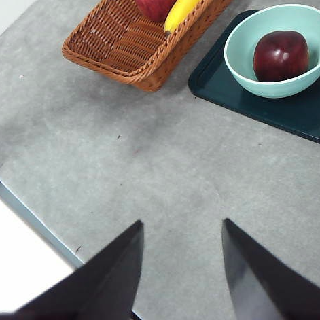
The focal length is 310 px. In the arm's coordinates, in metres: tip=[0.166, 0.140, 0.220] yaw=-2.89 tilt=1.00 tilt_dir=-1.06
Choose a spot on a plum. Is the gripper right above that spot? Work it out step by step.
Plum: at (280, 55)
Spot straight below the gripper: (261, 302)
Offset right in the picture ≈ 0.062 m
Offset up in the picture ≈ 0.232 m
Picture right, in the arm's axes = (cos(yaw), sin(yaw)) = (cos(-2.89), sin(-2.89)) = (-0.969, -0.249)
Picture up, in the arm's axes = (-sin(yaw), cos(yaw)) = (0.249, -0.969)
Move = offset right * picture right + offset up * picture up = 0.062 * (-0.969, -0.249) + 0.232 * (0.249, -0.969) = (-0.002, -0.240) m
New position = tip + move = (0.166, 0.140) + (-0.002, -0.240) = (0.164, -0.100) m
Distance to move = sqrt((-0.002)^2 + (-0.240)^2) = 0.240 m
Lined up (within 0.02 m)? 0.240 >= 0.02, so no
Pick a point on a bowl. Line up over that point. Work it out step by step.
Bowl: at (244, 68)
Spot straight below the gripper: (261, 302)
Offset right in the picture ≈ 0.020 m (as if seen from straight overhead; perspective puts the point's pixel left of the landing spot)
Offset up in the picture ≈ 0.261 m
Picture right, in the arm's axes = (cos(yaw), sin(yaw)) = (cos(-2.89), sin(-2.89)) = (-0.969, -0.249)
Picture up, in the arm's axes = (-sin(yaw), cos(yaw)) = (0.249, -0.969)
Move = offset right * picture right + offset up * picture up = 0.020 * (-0.969, -0.249) + 0.261 * (0.249, -0.969) = (0.046, -0.258) m
New position = tip + move = (0.166, 0.140) + (0.046, -0.258) = (0.212, -0.118) m
Distance to move = sqrt(0.046^2 + (-0.258)^2) = 0.262 m
Already lined up (within 0.02 m)? 0.262 >= 0.02, so no
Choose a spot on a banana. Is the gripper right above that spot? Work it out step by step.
Banana: at (181, 9)
Spot straight below the gripper: (261, 302)
Offset right in the picture ≈ -0.052 m
Offset up in the picture ≈ 0.372 m
Picture right, in the arm's axes = (cos(yaw), sin(yaw)) = (cos(-2.89), sin(-2.89)) = (-0.969, -0.249)
Picture up, in the arm's axes = (-sin(yaw), cos(yaw)) = (0.249, -0.969)
Move = offset right * picture right + offset up * picture up = -0.052 * (-0.969, -0.249) + 0.372 * (0.249, -0.969) = (0.143, -0.348) m
New position = tip + move = (0.166, 0.140) + (0.143, -0.348) = (0.309, -0.208) m
Distance to move = sqrt(0.143^2 + (-0.348)^2) = 0.376 m
Lined up (within 0.02 m)? 0.376 >= 0.02, so no
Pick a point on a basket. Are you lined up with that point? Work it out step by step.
Basket: at (128, 48)
Spot straight below the gripper: (261, 302)
Offset right in the picture ≈ -0.161 m
Offset up in the picture ≈ 0.383 m
Picture right, in the arm's axes = (cos(yaw), sin(yaw)) = (cos(-2.89), sin(-2.89)) = (-0.969, -0.249)
Picture up, in the arm's axes = (-sin(yaw), cos(yaw)) = (0.249, -0.969)
Move = offset right * picture right + offset up * picture up = -0.161 * (-0.969, -0.249) + 0.383 * (0.249, -0.969) = (0.251, -0.331) m
New position = tip + move = (0.166, 0.140) + (0.251, -0.331) = (0.417, -0.191) m
Distance to move = sqrt(0.251^2 + (-0.331)^2) = 0.415 m
Lined up (within 0.02 m)? 0.415 >= 0.02, so no
